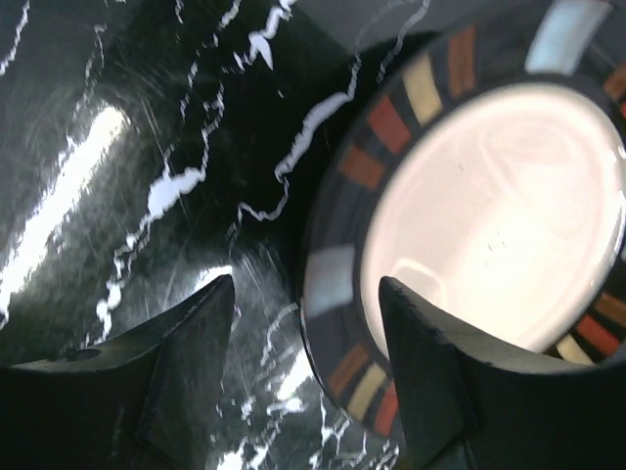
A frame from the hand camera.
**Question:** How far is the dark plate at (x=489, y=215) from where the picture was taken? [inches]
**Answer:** 7.4 in, roughly.

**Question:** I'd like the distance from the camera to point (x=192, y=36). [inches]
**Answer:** Maybe 5.7 in.

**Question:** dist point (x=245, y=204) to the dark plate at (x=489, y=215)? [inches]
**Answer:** The distance is about 4.7 in.

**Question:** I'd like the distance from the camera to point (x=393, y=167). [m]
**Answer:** It's about 0.154 m away.

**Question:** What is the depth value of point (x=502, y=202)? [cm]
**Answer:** Its depth is about 18.6 cm.

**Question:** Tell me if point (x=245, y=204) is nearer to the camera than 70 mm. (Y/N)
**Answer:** N.

